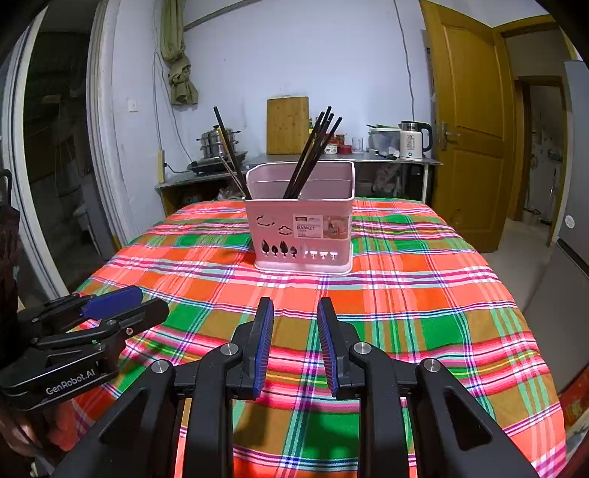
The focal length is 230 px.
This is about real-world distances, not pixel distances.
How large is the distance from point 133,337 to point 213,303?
0.393ft

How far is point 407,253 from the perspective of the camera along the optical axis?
33.6 centimetres

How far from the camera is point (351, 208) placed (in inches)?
10.77

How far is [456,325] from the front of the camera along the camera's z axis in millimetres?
193

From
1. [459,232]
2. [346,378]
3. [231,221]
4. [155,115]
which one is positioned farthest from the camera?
[459,232]

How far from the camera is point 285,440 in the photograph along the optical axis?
0.406ft

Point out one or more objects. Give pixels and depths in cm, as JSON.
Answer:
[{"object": "kettle", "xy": [413, 140], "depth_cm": 111.1}, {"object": "pink utensil basket", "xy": [301, 232], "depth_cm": 30.1}]

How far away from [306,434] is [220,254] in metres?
0.308

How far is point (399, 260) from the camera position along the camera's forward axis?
32.0cm

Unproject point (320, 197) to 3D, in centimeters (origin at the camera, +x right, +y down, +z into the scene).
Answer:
(3.6, -5.8, 31.5)

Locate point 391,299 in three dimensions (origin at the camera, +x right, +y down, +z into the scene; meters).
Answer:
(0.116, 0.072, 0.252)

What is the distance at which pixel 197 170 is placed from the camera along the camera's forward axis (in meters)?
1.340

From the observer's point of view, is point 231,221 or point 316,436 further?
point 231,221

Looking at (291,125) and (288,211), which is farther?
(291,125)

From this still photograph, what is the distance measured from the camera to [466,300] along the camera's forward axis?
0.219 m

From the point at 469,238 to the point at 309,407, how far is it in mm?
1874

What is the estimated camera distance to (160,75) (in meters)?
1.146

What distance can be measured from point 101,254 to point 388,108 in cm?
284.9
